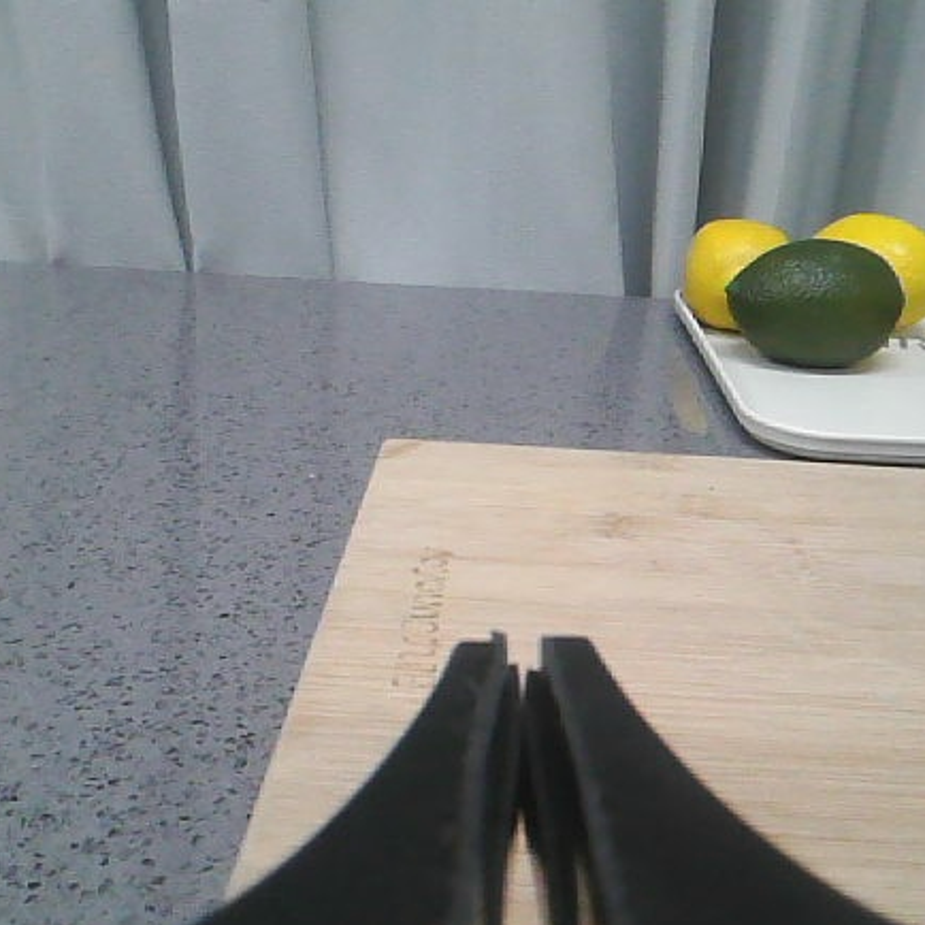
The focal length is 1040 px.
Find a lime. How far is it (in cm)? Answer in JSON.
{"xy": [815, 303], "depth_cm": 51.7}
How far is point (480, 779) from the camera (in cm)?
8.8
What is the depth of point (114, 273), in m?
0.67
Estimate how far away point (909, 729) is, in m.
0.24
